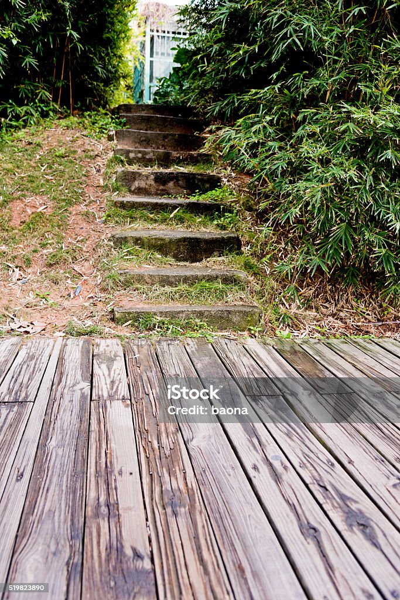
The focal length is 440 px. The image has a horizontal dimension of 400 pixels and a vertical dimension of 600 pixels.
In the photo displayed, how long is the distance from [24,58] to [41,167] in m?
1.15

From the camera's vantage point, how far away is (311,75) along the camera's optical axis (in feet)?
9.52

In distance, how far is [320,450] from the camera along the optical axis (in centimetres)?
136

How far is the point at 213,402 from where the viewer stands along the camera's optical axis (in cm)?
163

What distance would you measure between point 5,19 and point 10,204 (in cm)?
174

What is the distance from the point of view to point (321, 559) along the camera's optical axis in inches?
37.4

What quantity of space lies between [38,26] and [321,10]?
2.45 m

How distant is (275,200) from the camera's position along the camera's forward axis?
297cm

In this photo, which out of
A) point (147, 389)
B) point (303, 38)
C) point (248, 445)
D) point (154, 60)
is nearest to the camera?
point (248, 445)

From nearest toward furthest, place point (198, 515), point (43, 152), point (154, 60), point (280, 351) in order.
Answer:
point (198, 515) < point (280, 351) < point (43, 152) < point (154, 60)

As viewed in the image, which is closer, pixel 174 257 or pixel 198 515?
pixel 198 515

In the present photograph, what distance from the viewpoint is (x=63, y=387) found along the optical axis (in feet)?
5.47

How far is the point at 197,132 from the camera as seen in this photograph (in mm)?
4035

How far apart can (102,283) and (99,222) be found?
2.19ft

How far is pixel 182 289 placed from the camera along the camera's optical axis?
8.23 ft

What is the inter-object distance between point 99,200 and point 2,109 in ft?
5.62

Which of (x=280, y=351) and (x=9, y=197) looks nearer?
(x=280, y=351)

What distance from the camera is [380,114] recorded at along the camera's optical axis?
237 cm

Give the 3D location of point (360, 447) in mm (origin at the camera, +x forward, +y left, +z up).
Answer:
(1390, -507, -465)

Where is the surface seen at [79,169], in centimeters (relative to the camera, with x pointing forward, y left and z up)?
(349, 96, 104)

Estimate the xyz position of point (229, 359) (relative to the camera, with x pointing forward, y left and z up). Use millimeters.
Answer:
(2012, -137, -272)

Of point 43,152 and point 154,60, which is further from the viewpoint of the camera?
point 154,60

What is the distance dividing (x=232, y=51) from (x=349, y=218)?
168 cm
